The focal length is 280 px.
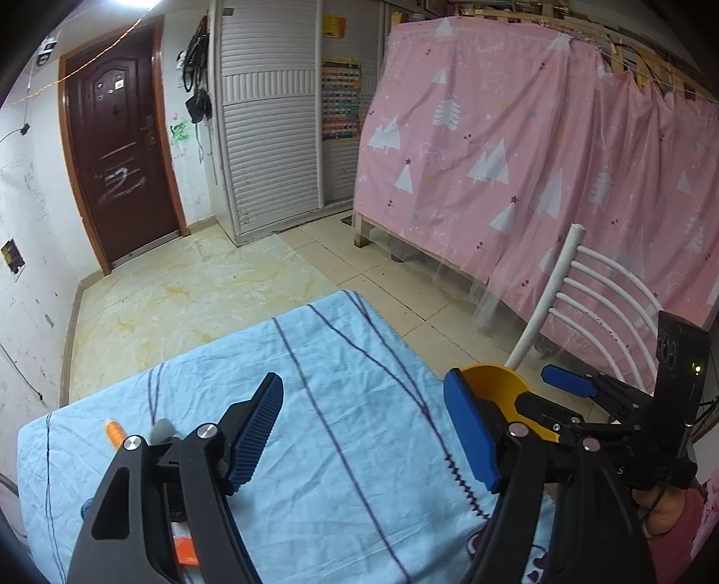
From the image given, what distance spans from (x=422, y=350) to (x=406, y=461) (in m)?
1.069

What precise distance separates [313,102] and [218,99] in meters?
0.686

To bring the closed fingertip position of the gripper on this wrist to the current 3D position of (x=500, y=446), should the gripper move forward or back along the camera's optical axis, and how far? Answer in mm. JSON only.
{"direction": "back", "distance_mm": 60}

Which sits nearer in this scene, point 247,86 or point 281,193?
point 247,86

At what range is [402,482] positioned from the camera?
0.184 m

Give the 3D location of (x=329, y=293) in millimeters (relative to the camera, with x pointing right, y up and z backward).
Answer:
(-173, 73, -1509)

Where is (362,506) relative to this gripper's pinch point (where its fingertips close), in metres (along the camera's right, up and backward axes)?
(0.001, -0.116, -0.037)

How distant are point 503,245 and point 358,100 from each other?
1682 mm

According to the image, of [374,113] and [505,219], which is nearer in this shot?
[505,219]

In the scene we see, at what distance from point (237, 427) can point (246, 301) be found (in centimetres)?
148.1

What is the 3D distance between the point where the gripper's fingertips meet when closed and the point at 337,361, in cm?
14.0

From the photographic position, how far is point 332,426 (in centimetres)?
21.9

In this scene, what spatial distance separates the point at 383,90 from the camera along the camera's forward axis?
120.4 centimetres

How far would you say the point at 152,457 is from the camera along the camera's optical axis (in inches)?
2.43

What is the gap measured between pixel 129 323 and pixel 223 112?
1407 millimetres

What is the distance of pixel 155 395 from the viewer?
21.7 centimetres

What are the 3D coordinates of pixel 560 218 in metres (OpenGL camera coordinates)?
(0.790, 0.348, -0.844)

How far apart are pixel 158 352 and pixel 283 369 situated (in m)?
1.316

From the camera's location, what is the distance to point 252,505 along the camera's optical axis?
16.0 cm

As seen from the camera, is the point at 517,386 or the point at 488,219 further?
the point at 488,219

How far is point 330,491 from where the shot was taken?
17.7cm

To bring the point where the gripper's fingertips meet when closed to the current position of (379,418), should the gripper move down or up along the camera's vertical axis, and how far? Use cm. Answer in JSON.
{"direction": "down", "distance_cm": 6.3}

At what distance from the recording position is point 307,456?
198 mm

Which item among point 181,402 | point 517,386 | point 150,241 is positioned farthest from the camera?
point 150,241

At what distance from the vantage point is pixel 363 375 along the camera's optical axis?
25.5cm

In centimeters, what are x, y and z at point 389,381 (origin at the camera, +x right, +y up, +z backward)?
(2.6, -7.0, -25.1)

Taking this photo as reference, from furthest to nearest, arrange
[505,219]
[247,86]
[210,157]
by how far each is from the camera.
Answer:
1. [210,157]
2. [247,86]
3. [505,219]
